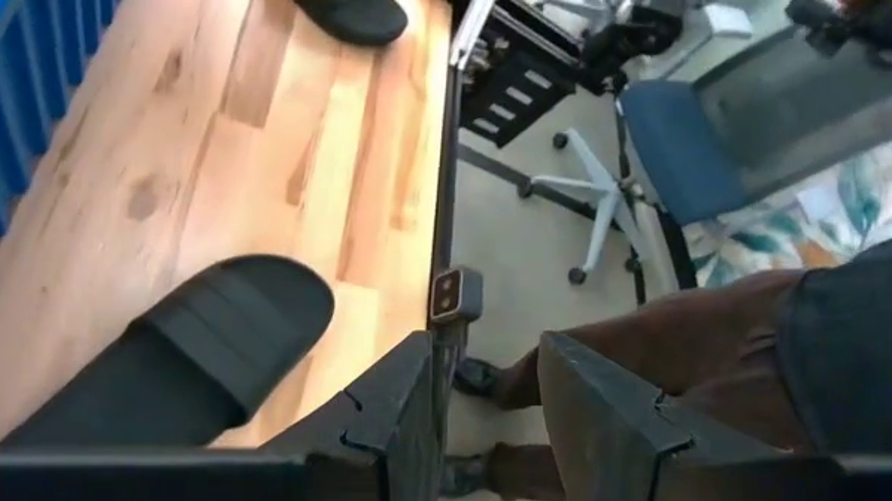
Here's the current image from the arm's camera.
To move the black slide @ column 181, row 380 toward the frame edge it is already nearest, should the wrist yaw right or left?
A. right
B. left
A. right
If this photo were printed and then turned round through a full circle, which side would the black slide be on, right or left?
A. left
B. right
A. left
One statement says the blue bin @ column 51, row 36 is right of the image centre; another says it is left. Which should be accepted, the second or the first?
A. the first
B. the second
B. the second
